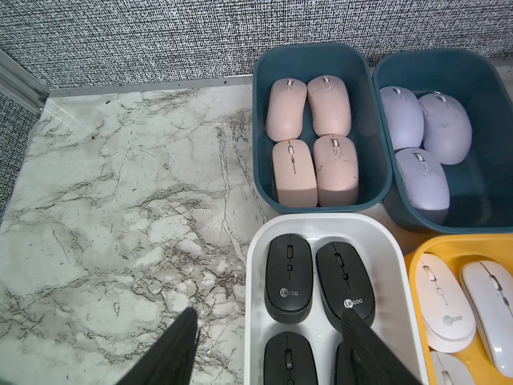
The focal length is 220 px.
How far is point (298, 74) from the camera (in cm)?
33.7
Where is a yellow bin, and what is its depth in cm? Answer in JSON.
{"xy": [506, 250], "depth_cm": 23.9}
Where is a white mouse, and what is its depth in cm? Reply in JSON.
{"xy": [448, 318], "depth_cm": 22.2}
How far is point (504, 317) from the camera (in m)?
0.22
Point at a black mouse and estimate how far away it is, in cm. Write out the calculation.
Location: (288, 287)
Edges: (265, 277), (313, 279)
Size in the image = sqrt((313 - 265)**2 + (279 - 277)**2) = 48 px
True size ~ 5.4 cm
Depth = focal length * true size / size in the image = 220 * 5.4 / 48 = 24.8 cm
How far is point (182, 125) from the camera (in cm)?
35.7
